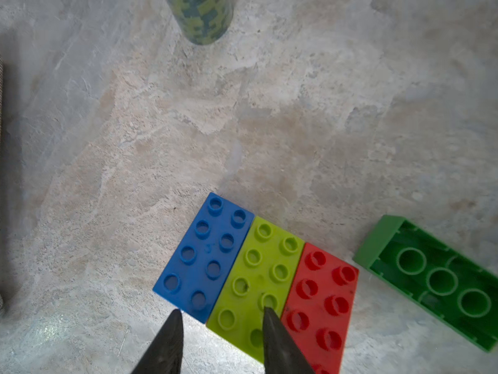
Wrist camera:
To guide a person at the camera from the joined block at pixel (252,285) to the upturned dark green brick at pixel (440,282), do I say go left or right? right
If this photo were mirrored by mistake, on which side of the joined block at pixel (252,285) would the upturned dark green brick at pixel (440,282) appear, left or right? left
